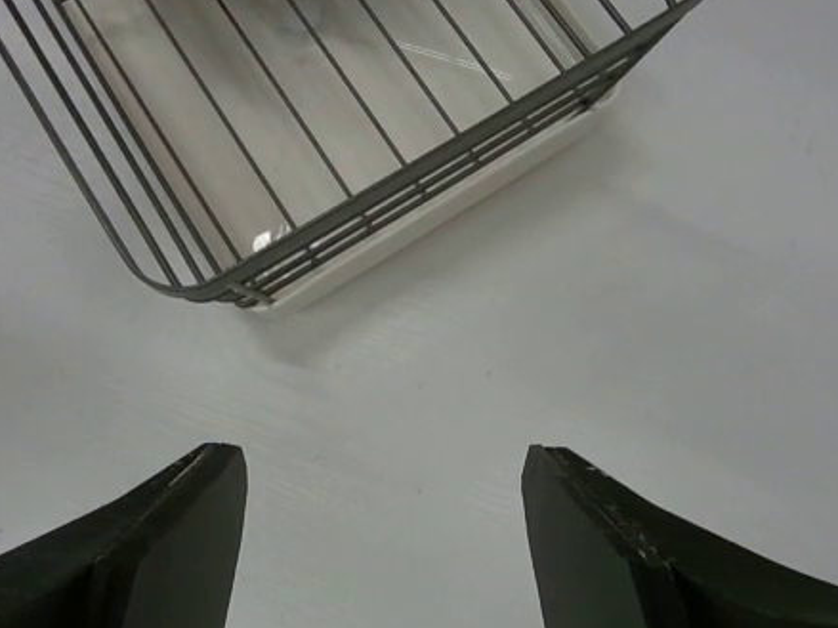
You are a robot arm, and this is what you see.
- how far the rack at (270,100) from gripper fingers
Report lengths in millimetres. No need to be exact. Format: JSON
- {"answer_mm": 315}
